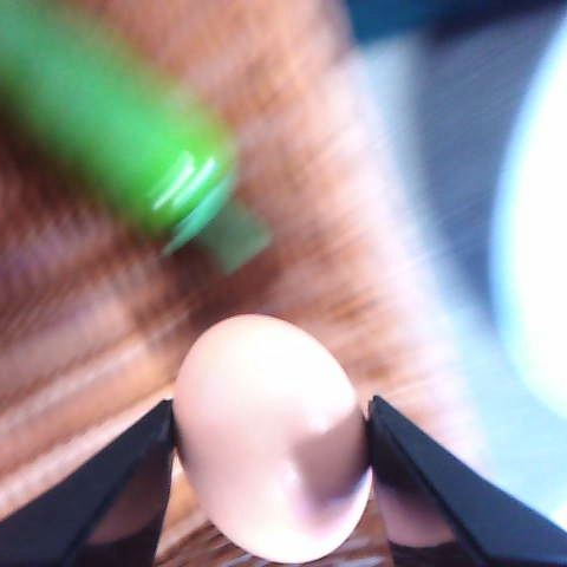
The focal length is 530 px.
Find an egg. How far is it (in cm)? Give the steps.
Position in the image: (271, 428)
Endpoints: (180, 451), (364, 426)
Apparent size = √((364 − 180)² + (451 − 426)²) = 186 px
Physical size ≈ 4.0 cm
Depth = focal length × physical size / apparent size = 530 × 4.0 / 186 = 11.4 cm
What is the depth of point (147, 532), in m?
0.101
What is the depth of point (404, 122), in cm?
21.5
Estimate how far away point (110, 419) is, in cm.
17.2
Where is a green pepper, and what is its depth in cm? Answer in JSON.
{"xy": [152, 150], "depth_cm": 13.7}
